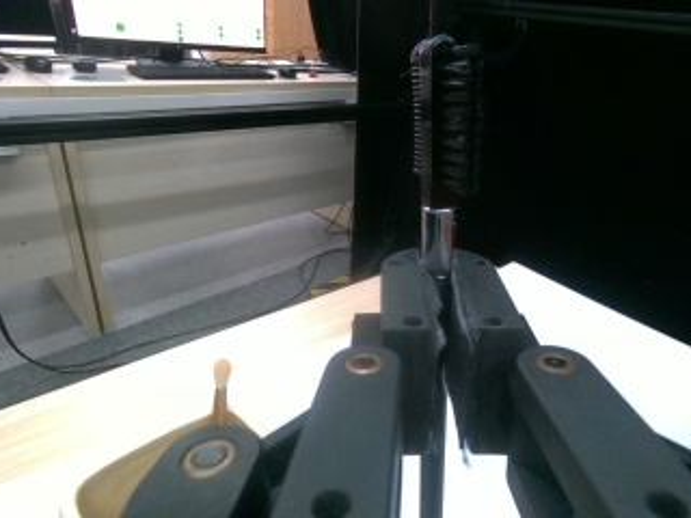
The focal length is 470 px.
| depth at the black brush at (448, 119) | 8.8 centimeters. |
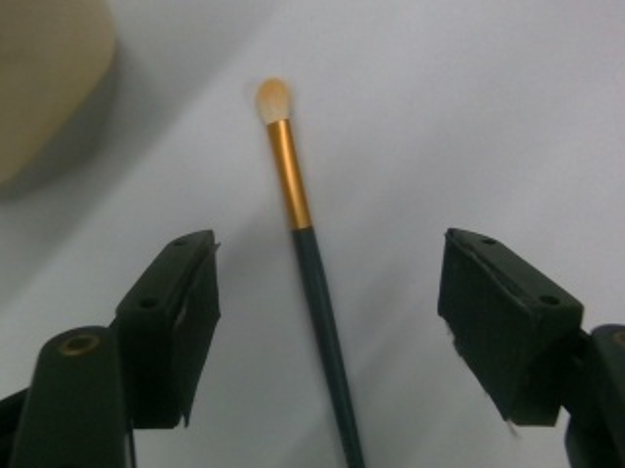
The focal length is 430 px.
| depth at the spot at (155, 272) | 7.9 centimeters. |
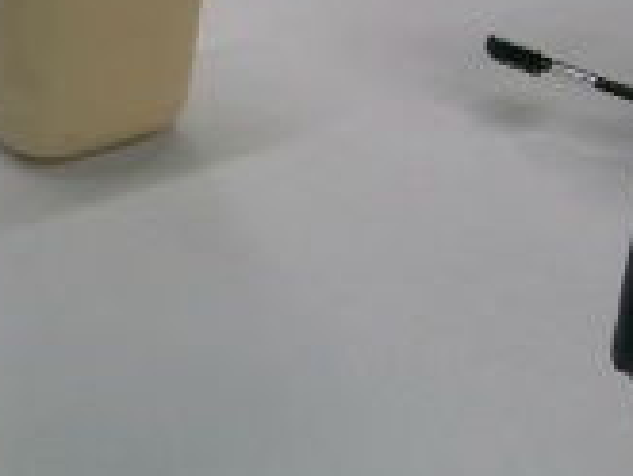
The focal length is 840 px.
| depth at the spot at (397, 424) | 24.3 centimeters. |
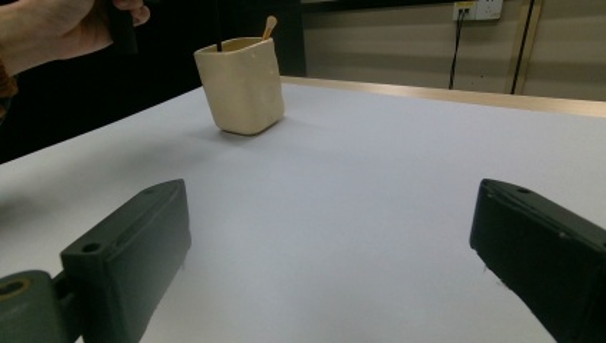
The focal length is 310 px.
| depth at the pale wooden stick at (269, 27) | 39.0 centimeters. |
